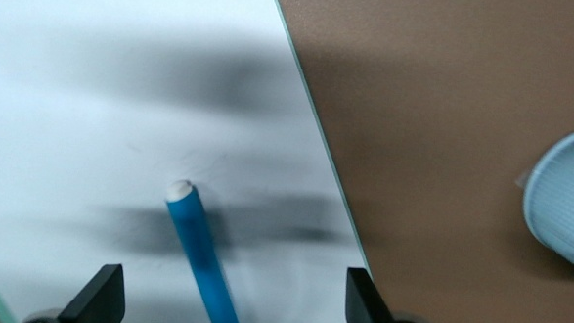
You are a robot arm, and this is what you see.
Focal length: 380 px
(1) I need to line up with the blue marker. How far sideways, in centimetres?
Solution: Just about 2.4 cm to the left.
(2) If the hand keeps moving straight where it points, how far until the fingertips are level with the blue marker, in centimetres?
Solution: 4.5 cm from the fingertips.
